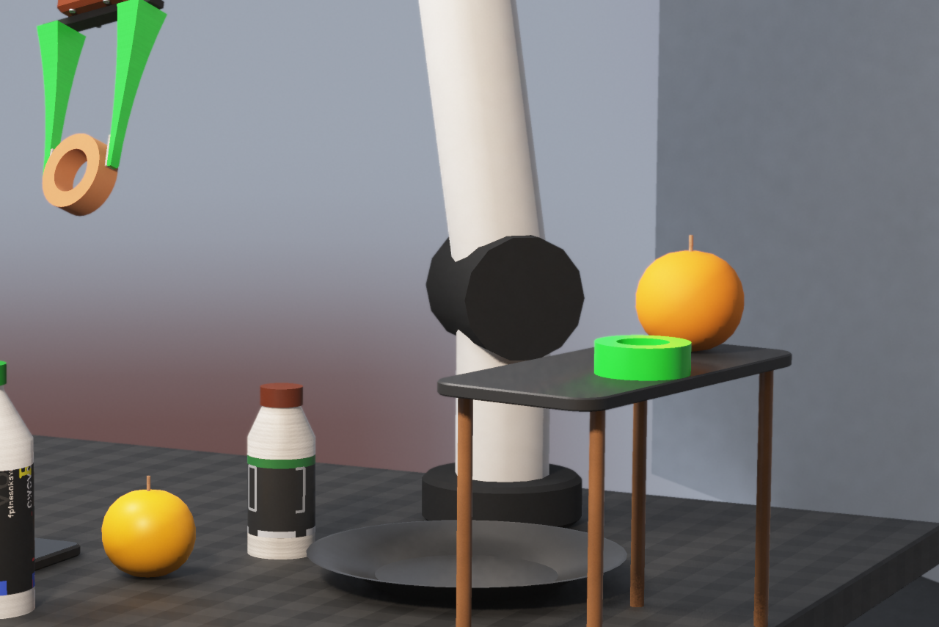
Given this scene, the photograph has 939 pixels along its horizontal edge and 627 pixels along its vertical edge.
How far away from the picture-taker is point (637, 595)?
1875mm

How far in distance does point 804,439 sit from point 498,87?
14.635ft

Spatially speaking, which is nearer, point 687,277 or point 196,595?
point 687,277

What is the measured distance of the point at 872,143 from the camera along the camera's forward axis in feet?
20.129

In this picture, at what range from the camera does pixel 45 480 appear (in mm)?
2296

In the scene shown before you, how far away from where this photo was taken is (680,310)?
1.782 meters

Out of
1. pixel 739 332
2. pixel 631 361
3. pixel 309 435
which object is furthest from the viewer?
pixel 739 332

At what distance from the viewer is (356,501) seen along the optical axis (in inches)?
87.42

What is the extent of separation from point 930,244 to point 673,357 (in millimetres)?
4331

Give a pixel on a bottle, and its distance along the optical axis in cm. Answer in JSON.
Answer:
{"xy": [281, 476], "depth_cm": 200.4}

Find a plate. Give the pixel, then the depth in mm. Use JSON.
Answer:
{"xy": [432, 558], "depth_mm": 2000}

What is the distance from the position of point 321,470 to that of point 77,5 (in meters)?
0.476

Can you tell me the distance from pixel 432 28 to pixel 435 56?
21 millimetres

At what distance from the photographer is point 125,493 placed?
2248 millimetres

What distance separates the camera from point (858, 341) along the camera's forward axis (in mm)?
6223

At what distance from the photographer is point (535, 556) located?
1.999m

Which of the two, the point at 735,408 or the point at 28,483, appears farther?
the point at 735,408

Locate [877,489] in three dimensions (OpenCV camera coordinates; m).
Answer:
(0.875, 0.376, 6.176)

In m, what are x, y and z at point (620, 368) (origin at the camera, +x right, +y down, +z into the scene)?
(0.089, 0.032, 1.695)
